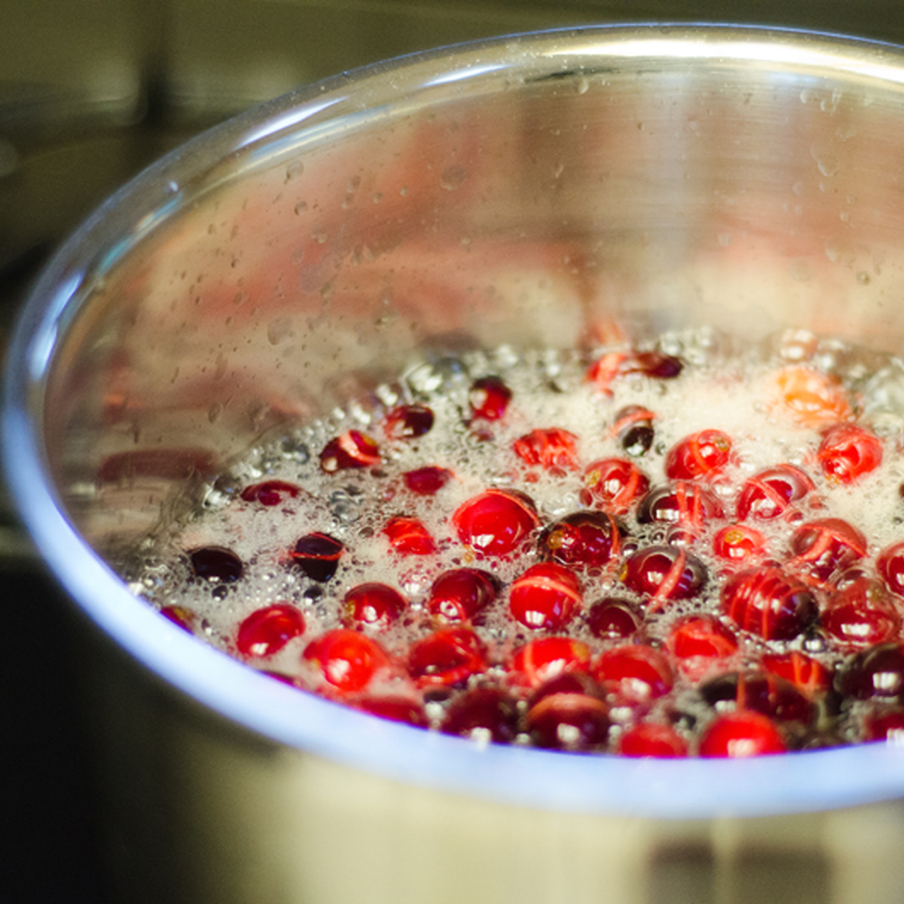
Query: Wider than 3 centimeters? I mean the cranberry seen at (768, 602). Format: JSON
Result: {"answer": false}
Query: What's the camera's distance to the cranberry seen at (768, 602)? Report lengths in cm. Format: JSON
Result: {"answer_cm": 33.0}
